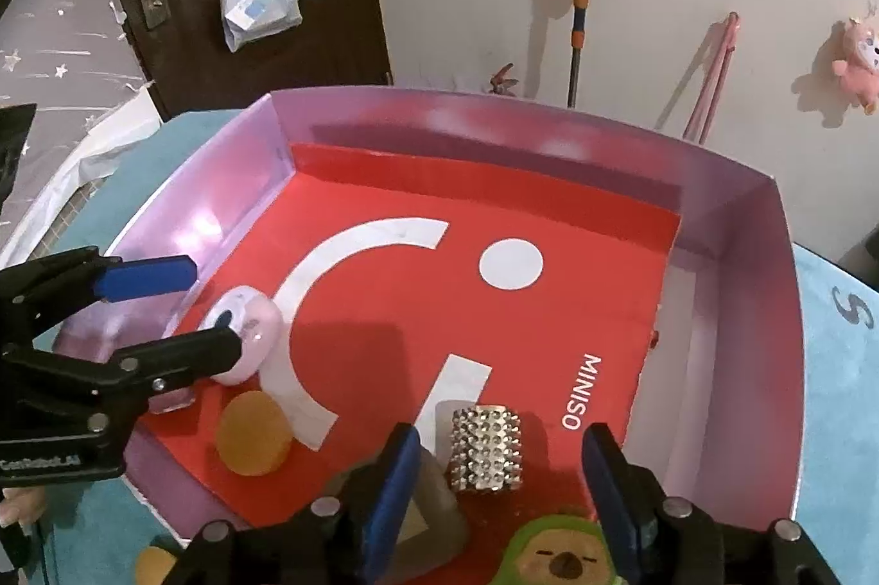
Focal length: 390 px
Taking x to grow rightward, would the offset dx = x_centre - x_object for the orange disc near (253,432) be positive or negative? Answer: Positive.
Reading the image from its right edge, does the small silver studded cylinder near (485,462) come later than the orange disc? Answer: No.
